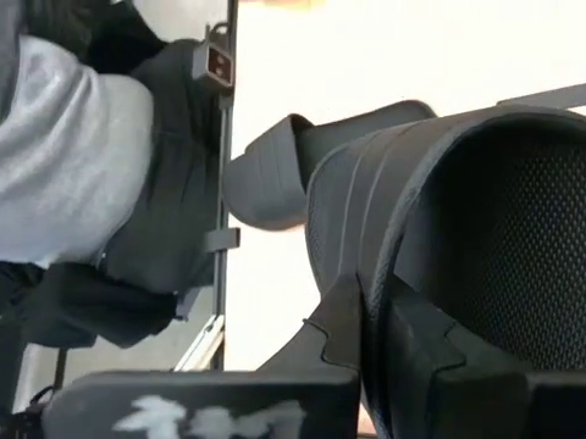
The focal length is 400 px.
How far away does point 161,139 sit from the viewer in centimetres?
85.8

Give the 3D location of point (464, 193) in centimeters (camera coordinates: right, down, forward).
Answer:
(5.9, -0.9, 13.1)

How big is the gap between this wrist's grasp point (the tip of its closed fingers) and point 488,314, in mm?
51

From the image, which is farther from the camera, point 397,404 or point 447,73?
point 447,73

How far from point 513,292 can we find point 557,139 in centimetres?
5.0

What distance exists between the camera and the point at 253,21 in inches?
20.73

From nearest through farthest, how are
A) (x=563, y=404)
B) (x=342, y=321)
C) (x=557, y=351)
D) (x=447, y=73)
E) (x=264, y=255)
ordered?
(x=563, y=404) < (x=342, y=321) < (x=557, y=351) < (x=447, y=73) < (x=264, y=255)

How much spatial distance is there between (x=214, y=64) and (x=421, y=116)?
0.283m

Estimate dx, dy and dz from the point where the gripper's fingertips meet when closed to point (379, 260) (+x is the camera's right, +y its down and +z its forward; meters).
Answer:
(-0.001, -0.010, -0.021)

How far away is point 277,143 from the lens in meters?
0.391

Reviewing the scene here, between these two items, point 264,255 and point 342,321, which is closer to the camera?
point 342,321

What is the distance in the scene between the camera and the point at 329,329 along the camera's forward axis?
0.069 m

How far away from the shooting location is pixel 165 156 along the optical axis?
84.7cm

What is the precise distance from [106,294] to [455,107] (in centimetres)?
78.2

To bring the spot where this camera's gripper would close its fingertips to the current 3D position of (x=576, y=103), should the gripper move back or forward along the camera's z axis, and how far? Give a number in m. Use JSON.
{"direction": "forward", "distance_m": 0.199}

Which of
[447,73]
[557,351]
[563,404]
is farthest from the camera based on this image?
[447,73]

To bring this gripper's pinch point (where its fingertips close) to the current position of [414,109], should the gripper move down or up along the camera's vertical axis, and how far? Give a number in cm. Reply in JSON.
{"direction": "up", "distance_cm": 12.2}

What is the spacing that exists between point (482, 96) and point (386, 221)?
0.331m

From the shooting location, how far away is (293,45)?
0.486 metres

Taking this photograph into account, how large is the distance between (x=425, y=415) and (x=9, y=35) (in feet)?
3.026

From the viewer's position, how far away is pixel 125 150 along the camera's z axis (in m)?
0.853

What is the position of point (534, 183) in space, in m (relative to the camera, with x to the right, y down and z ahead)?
(0.076, -0.011, 0.117)

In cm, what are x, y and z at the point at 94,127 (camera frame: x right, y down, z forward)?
(-39.4, -18.5, 82.4)

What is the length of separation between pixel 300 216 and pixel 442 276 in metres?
0.268

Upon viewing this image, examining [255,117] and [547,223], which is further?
[255,117]

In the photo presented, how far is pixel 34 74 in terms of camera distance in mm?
767

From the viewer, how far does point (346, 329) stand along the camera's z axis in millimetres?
69
